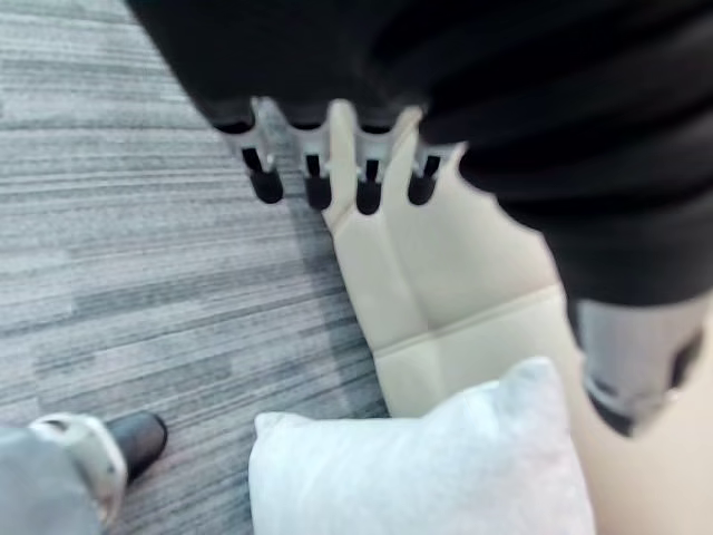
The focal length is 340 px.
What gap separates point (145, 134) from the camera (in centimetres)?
51.1

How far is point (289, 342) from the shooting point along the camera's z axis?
0.496 metres

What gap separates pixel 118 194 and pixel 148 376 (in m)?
0.254

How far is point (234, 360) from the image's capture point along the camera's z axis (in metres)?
0.458

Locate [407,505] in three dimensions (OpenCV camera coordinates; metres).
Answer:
(0.026, 0.134, 0.199)

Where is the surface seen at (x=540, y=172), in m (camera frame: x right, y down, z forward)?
(0.031, -0.018, 0.058)

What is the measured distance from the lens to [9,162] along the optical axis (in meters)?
0.427

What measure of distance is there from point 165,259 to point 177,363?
0.474 feet

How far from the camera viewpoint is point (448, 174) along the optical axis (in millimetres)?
279

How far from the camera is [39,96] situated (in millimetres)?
467

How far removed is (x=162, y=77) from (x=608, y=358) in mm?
701

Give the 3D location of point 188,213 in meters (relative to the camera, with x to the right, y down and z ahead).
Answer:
(-0.259, -0.096, 0.498)

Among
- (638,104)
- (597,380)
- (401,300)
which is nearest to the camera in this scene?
(638,104)

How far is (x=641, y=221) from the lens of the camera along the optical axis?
0.184 ft

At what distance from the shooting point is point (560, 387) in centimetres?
17.9

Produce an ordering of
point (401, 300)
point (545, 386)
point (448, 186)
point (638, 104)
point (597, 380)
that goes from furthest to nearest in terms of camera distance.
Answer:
point (401, 300) → point (448, 186) → point (545, 386) → point (597, 380) → point (638, 104)

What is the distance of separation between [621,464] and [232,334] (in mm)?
433

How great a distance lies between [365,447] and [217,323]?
29.8 centimetres

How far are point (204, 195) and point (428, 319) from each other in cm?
39.4

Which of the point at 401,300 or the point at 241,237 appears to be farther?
the point at 241,237

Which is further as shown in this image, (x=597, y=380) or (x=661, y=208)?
(x=597, y=380)

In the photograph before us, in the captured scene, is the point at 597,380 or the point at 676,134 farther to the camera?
the point at 597,380

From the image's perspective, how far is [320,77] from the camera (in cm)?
6.0
